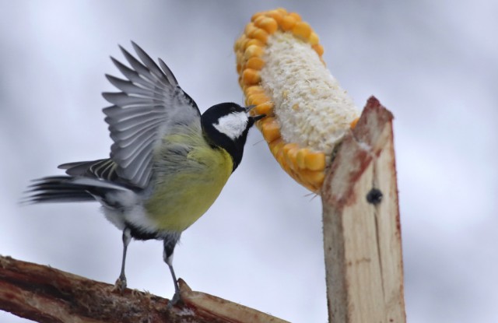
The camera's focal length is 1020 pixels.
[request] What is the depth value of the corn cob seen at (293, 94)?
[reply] 48.4 cm, roughly.
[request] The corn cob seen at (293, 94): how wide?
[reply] Maybe 4.2 cm.
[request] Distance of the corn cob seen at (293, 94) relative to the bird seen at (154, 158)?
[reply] I'd say 7.2 cm.
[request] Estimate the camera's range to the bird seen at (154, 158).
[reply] Depth: 48.2 cm.
